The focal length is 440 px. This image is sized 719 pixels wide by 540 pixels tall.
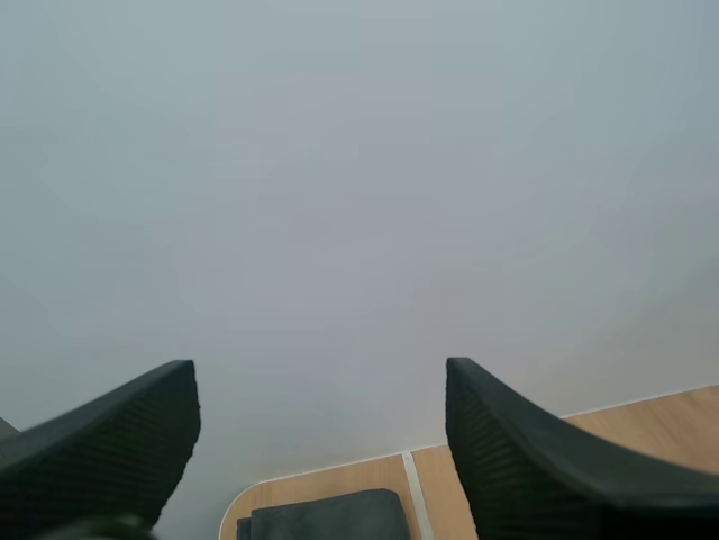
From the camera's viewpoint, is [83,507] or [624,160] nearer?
[83,507]

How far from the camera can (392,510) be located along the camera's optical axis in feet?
1.474

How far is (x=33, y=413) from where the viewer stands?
386mm

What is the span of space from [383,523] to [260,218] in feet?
1.104

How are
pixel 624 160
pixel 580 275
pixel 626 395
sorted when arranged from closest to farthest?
1. pixel 624 160
2. pixel 580 275
3. pixel 626 395

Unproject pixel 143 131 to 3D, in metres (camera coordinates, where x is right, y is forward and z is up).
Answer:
(-0.128, 0.247, 0.078)

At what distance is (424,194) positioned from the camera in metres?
0.303

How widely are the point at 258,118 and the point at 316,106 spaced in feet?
0.111

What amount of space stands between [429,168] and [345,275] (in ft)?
0.341

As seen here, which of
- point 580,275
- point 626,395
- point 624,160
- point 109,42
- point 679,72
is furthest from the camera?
point 626,395

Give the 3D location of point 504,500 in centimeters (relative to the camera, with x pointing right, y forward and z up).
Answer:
(2.4, 7.6, -4.1)

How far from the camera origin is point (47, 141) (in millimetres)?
243

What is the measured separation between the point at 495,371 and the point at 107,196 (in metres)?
0.375

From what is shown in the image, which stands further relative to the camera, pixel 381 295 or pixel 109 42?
pixel 381 295

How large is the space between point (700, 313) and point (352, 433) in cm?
38.1

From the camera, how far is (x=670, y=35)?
259 mm

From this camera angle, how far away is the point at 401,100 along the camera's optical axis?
10.16 inches

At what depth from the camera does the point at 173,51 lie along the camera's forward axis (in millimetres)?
224

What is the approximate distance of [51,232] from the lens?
0.278 meters

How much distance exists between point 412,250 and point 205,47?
19.0cm

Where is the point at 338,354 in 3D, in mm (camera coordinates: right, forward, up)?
(-26, 395, -79)

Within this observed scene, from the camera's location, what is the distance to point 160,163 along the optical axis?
0.855 feet

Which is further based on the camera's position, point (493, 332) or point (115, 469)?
point (493, 332)
